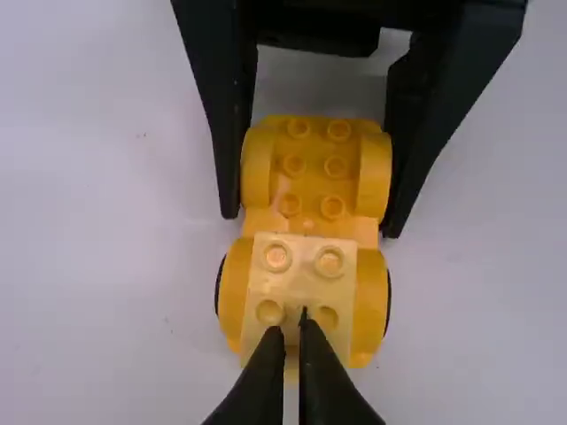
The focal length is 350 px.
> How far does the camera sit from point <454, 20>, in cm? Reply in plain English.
Along the camera's viewing axis, point <454, 20> is 9.9 cm out.
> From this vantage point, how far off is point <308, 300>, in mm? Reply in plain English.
From the viewpoint of this photo, point <308, 300> is 103 mm away.
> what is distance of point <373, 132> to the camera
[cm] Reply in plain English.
From the viewpoint of this photo, point <373, 132> is 13.0 cm away.
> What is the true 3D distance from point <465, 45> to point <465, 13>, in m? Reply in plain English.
Taking depth into account, point <465, 45> and point <465, 13> are 0.008 m apart.
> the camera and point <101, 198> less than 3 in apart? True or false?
False
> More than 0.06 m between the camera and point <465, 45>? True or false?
True
